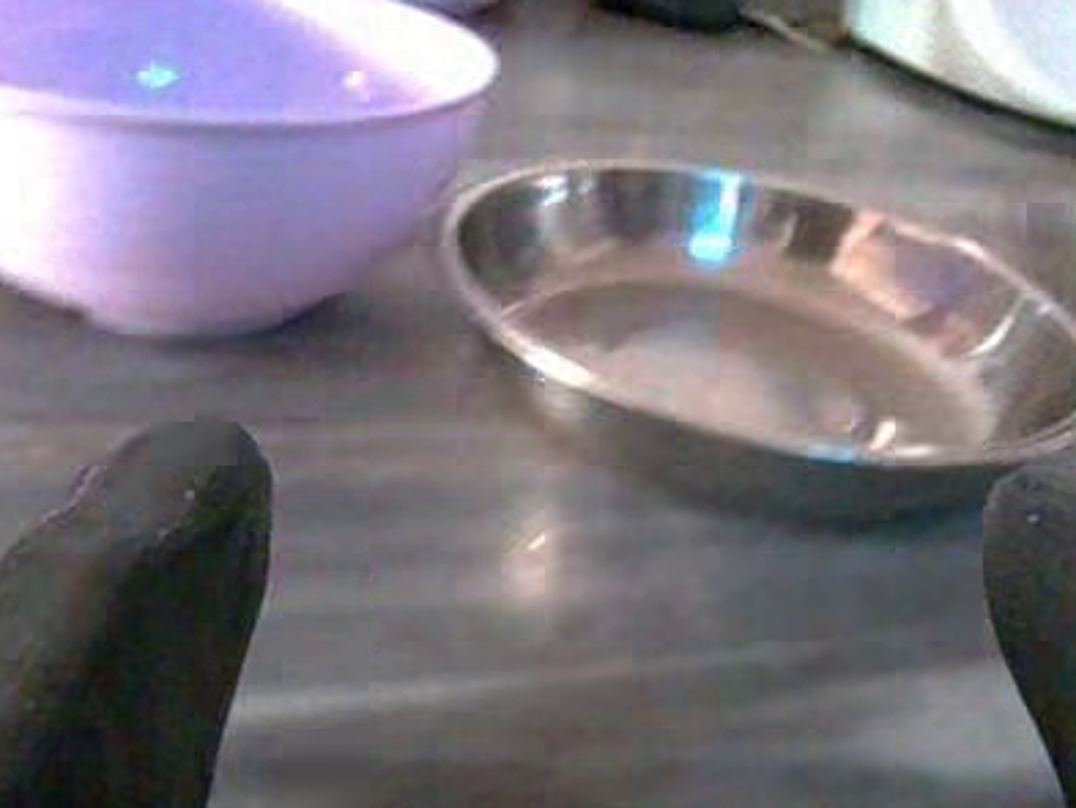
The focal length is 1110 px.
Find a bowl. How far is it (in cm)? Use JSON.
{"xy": [149, 124], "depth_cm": 18.5}
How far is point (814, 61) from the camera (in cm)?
63.8
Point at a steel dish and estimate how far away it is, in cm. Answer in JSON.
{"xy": [778, 327], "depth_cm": 29.4}
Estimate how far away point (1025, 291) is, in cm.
28.3
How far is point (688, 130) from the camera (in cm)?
47.7
